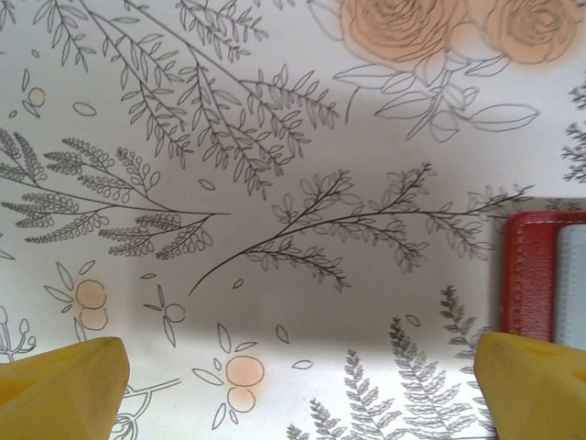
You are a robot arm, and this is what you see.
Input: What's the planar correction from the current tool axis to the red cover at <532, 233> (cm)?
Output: right 7.3 cm; up 1.9 cm
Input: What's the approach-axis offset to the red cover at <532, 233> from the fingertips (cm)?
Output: 3.0 cm
